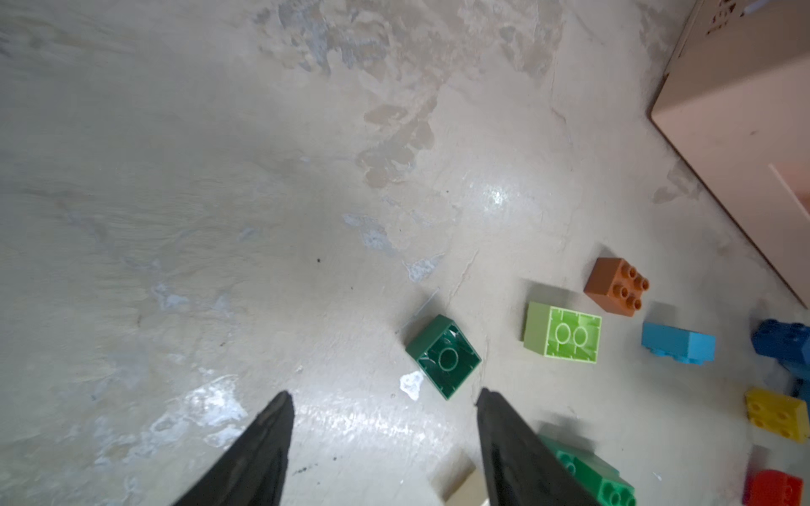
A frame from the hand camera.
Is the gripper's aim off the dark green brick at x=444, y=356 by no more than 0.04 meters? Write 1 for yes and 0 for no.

0

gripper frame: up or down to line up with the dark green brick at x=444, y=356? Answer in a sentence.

In the gripper's own frame, pointing straight at the dark green brick at x=444, y=356 requires the gripper to move down.

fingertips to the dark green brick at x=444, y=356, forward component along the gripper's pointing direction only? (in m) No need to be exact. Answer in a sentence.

Along the tool axis, the dark green brick at x=444, y=356 sits beyond the tool tip by 0.06 meters.

